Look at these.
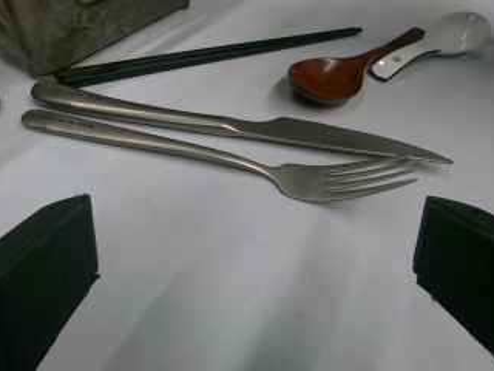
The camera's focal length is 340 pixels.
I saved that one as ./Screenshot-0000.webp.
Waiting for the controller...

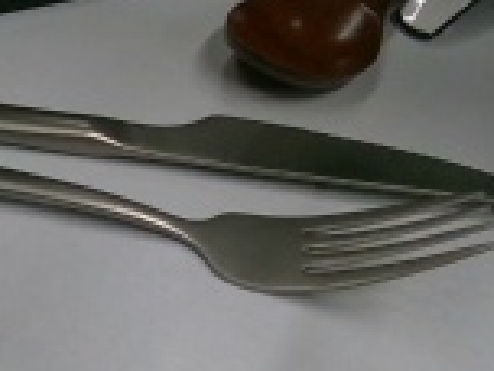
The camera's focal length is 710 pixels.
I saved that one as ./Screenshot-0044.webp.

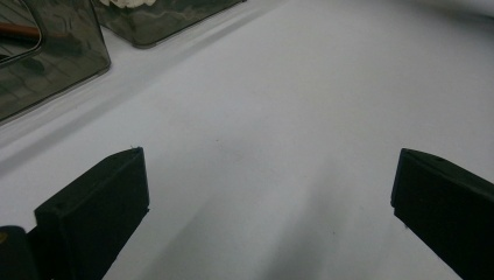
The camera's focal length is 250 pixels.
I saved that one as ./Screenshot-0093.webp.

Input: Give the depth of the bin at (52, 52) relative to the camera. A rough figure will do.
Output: Approx. 142 millimetres.
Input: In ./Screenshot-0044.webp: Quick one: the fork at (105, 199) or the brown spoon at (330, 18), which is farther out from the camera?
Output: The brown spoon.
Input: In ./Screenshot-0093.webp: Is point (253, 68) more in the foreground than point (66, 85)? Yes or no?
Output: No.
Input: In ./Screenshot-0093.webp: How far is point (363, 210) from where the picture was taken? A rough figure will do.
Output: Approx. 137 millimetres.
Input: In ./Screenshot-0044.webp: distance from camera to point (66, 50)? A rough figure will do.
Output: Approx. 211 millimetres.
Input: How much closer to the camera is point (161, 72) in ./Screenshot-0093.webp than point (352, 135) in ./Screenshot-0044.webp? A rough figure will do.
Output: 33 millimetres.
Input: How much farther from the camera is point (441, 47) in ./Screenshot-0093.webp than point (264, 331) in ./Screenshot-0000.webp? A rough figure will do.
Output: 144 millimetres.
